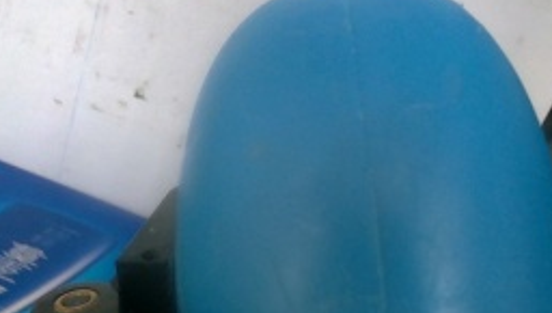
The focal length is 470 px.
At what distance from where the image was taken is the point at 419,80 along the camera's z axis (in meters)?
0.075

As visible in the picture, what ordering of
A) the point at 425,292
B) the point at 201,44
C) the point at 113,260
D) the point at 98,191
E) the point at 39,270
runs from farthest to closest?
the point at 98,191 > the point at 201,44 > the point at 113,260 > the point at 39,270 > the point at 425,292

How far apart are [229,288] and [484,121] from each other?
47mm

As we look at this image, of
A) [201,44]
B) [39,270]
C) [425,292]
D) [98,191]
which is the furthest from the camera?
[98,191]

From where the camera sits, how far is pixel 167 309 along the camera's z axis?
0.079 meters

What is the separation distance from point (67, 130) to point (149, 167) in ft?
0.202

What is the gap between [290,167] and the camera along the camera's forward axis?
71 millimetres

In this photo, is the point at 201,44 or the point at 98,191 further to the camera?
the point at 98,191

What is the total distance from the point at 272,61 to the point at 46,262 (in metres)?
0.224

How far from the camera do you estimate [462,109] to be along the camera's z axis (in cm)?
7.3

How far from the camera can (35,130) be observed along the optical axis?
1.114 feet

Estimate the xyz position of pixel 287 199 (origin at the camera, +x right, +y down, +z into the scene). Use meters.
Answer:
(0.002, 0.006, 0.069)

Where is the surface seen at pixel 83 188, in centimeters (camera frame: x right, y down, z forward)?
(-14.0, 2.4, 34.6)

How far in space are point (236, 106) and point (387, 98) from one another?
0.081 ft

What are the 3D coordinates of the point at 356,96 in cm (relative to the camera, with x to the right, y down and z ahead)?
(1.3, -0.9, 7.5)

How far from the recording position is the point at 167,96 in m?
0.324

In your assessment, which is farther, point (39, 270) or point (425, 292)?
point (39, 270)

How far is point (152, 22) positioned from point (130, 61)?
29 millimetres

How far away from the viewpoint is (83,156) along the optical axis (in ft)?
1.118

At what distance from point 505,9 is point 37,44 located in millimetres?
303

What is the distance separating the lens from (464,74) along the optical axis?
77 mm

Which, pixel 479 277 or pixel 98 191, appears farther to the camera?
pixel 98 191

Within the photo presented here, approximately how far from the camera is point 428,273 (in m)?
0.062
